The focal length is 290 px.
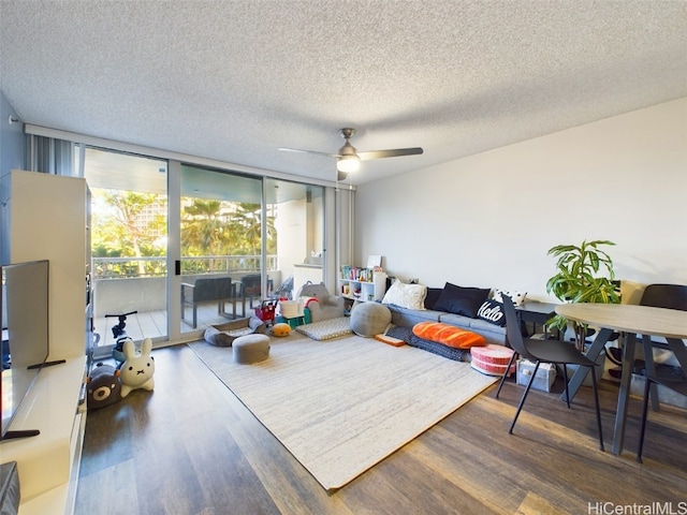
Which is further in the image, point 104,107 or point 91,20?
point 104,107

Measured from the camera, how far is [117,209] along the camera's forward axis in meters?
3.54

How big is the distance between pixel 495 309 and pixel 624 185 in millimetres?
1723

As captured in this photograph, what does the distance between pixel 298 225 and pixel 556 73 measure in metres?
4.01

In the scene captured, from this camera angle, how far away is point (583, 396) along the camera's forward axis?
245 centimetres

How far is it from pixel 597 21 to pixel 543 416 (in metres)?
2.59

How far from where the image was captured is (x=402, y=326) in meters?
4.14

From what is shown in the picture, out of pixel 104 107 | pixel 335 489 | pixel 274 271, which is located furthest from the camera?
pixel 274 271

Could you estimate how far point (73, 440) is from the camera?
1543mm

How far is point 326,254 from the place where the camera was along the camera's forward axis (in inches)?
216

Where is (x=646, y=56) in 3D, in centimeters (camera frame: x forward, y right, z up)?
(192, 202, 134)

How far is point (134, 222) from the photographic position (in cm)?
366

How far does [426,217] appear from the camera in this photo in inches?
178

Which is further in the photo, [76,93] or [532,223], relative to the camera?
[532,223]

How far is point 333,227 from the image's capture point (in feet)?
18.2

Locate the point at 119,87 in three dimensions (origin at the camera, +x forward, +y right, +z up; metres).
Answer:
(2.23, -1.74, 1.32)

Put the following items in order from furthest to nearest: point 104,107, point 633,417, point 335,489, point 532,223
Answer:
point 532,223, point 104,107, point 633,417, point 335,489

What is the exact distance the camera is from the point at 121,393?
244 centimetres

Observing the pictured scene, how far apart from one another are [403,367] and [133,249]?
11.8 ft

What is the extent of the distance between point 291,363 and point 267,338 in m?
0.41

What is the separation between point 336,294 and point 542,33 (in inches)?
183

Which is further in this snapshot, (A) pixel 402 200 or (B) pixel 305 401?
(A) pixel 402 200

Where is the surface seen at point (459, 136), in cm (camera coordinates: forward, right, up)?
(328, 133, 138)
